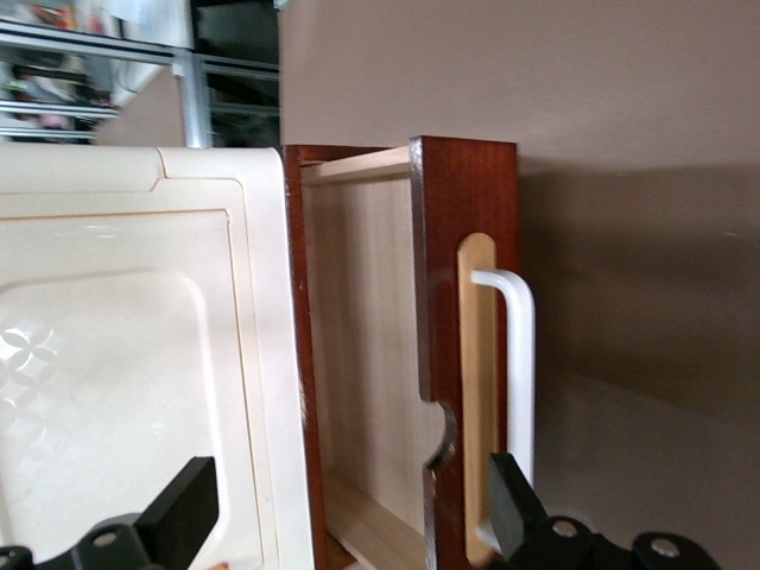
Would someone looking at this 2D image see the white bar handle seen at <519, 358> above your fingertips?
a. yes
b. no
a
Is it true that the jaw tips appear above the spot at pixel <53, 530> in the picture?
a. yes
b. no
a
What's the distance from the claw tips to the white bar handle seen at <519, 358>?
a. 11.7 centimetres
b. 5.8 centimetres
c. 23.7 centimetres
a
